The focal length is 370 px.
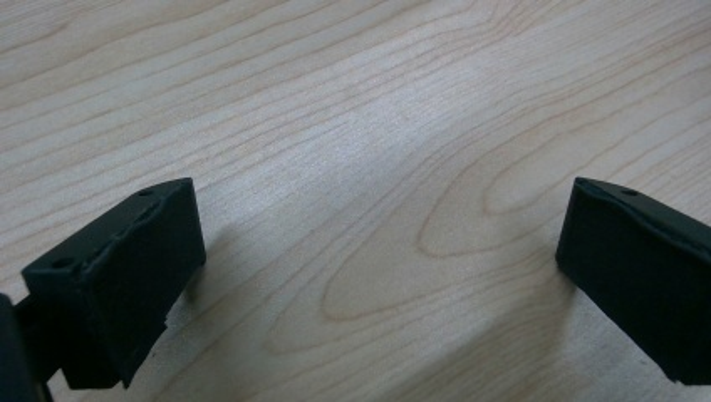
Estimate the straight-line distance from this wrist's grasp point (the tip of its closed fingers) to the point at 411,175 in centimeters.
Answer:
1.3

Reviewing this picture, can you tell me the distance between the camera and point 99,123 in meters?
0.123

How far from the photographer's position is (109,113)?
4.89 inches

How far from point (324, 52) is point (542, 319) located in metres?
0.112

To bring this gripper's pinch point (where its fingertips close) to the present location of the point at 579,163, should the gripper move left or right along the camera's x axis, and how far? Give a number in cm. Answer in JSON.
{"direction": "right", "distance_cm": 6.2}

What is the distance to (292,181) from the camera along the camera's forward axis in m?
0.114

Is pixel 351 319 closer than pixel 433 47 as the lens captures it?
Yes

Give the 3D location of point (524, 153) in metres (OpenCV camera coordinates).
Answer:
(0.055, -0.016, 0.118)

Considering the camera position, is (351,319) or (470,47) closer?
(351,319)

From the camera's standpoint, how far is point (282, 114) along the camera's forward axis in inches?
4.87

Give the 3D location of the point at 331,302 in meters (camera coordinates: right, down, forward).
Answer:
(-0.007, 0.028, 0.101)

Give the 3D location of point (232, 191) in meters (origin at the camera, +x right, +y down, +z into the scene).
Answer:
(-0.038, -0.003, 0.113)

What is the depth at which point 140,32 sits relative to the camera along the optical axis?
0.453ft

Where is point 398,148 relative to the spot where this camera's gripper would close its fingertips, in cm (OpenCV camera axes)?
(0.4, -1.9, 0.7)

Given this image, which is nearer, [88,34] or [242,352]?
[242,352]

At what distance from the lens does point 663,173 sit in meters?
0.115

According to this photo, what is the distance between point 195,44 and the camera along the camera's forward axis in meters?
0.136

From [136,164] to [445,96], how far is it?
10.5cm

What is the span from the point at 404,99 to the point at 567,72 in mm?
61

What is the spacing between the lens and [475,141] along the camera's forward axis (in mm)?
119

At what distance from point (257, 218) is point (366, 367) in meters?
0.052

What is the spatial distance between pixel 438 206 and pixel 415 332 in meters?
0.037

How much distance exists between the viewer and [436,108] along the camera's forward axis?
0.408 feet

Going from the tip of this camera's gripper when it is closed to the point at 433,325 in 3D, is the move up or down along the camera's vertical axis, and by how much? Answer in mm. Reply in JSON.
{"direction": "down", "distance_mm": 32}

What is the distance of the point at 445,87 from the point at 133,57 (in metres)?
0.114
